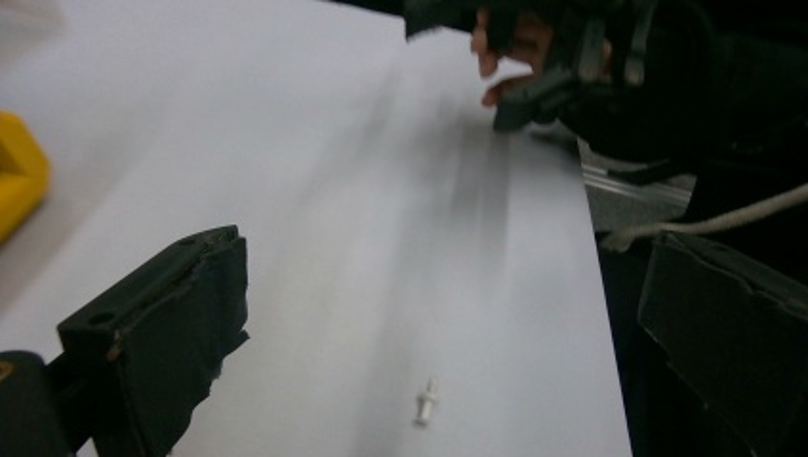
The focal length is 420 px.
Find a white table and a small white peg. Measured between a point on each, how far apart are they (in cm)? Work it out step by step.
White table: at (382, 191), depth ≈ 28.5 cm
Small white peg: at (425, 400), depth ≈ 20.2 cm
Gap across the image ≈ 11.3 cm
Depth gap = 28.5 - 20.2 = 8.3 cm
Total distance = sqrt(gap across the image^2 + depth gap^2) = sqrt(11.3^2 + 8.3^2) = 14.0 cm
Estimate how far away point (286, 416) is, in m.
0.189
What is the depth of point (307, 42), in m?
0.385
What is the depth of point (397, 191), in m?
0.287
